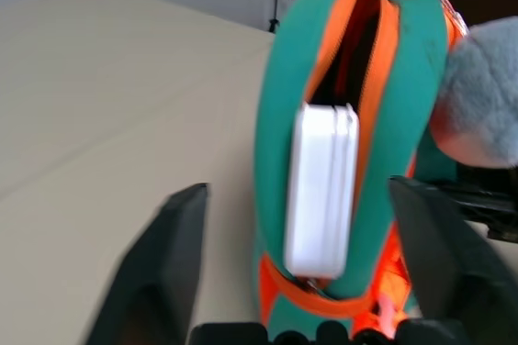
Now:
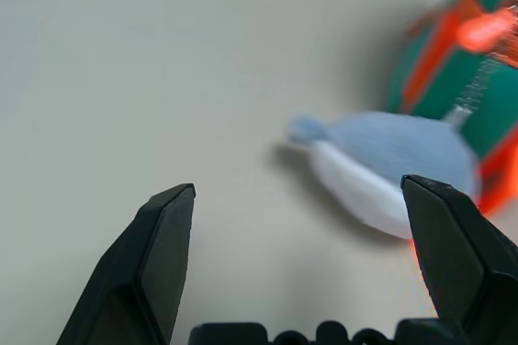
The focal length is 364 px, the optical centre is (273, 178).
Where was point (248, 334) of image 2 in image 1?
on the gripper
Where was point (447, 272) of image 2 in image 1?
on the gripper
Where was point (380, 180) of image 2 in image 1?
out of view
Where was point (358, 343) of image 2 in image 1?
on the gripper
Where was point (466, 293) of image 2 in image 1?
on the gripper
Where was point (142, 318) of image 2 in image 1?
on the gripper
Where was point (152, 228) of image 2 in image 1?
on the gripper
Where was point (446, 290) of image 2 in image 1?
on the gripper
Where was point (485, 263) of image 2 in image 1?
on the gripper
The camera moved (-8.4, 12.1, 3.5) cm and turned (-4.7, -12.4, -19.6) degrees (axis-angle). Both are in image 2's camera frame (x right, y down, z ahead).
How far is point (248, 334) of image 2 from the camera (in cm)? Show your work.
In image 1: it moves with the camera, so can't triangulate
Estimated depth ≈ 6.6 cm
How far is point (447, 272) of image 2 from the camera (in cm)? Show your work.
In image 1: it moves with the camera, so can't triangulate
Estimated depth ≈ 9.1 cm
